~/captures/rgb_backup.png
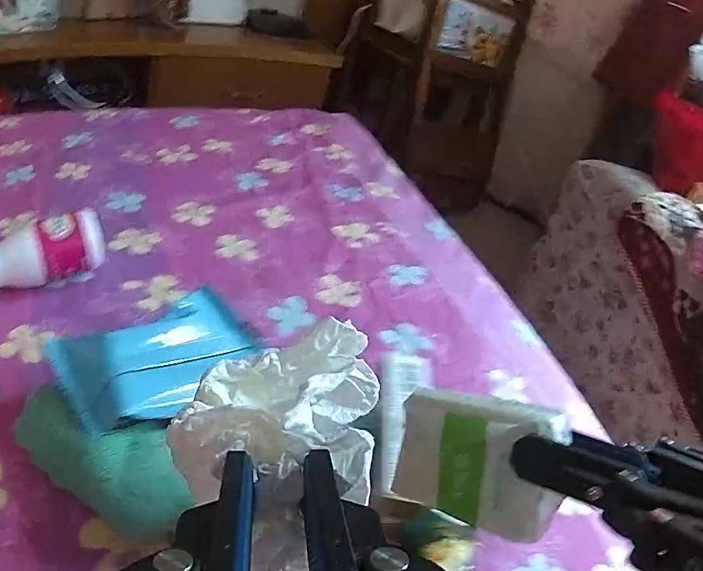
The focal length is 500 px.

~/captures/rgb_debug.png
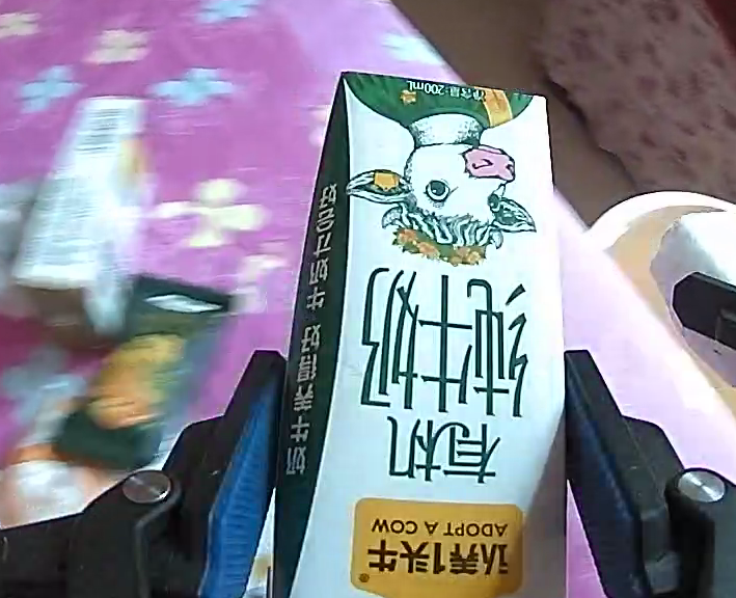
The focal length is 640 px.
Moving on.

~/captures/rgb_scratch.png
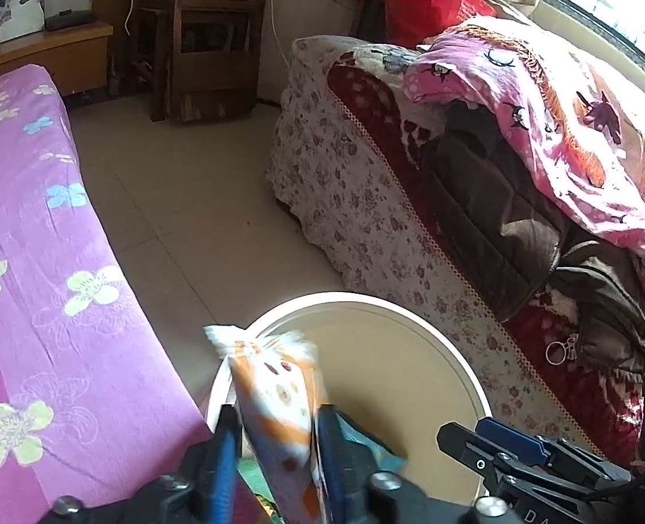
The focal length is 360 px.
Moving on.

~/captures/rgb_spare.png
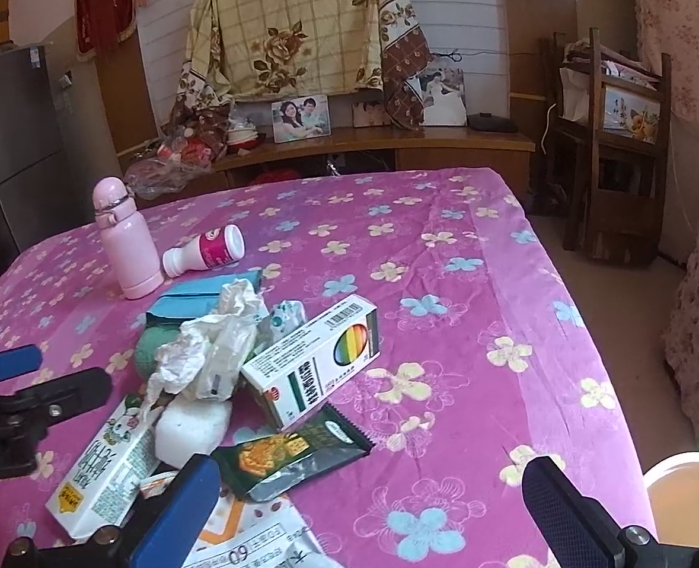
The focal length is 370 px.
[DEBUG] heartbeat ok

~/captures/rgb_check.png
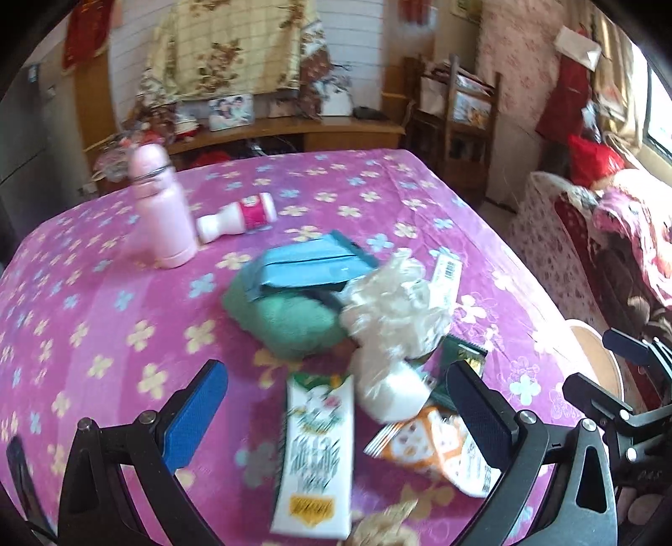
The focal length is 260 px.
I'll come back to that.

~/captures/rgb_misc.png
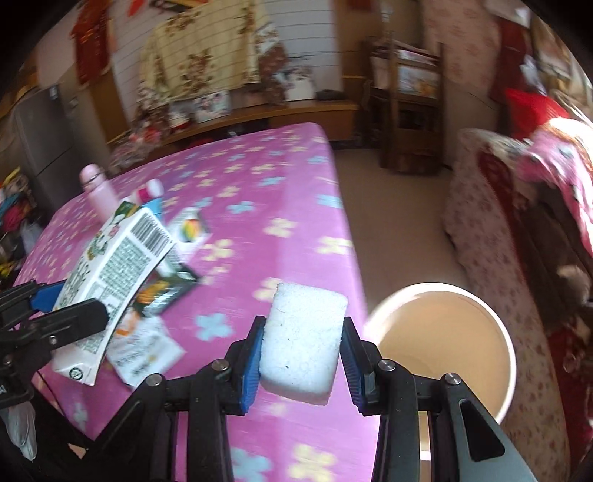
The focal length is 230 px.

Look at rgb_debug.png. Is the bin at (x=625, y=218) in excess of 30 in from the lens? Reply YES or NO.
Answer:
NO
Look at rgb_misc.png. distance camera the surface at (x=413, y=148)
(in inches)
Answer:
43.3 in
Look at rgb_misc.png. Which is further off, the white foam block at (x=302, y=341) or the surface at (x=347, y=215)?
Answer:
the surface at (x=347, y=215)
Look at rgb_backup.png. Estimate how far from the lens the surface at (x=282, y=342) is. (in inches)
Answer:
14.1 in
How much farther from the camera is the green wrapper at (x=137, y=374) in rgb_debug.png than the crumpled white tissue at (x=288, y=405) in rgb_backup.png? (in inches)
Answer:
3.3 in
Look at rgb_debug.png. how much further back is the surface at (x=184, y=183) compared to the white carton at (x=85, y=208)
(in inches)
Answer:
3.0 in
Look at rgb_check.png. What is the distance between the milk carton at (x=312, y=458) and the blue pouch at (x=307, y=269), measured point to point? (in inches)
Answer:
6.2 in
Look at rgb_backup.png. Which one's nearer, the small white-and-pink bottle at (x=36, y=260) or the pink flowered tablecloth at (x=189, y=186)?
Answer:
the small white-and-pink bottle
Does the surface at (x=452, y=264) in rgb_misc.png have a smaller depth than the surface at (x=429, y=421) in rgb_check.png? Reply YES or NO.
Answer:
NO
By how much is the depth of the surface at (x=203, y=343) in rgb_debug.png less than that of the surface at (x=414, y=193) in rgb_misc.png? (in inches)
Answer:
33.1 in
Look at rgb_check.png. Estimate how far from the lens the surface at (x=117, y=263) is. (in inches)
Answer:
12.3 in
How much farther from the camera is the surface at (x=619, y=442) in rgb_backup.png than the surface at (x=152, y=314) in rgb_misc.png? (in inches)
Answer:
25.6 in
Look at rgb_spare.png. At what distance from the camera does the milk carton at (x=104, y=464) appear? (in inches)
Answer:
7.1 in
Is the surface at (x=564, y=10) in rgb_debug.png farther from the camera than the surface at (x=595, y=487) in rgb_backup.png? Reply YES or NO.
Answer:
YES
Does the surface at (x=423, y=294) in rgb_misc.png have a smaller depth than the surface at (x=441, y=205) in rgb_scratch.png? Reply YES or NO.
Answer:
YES
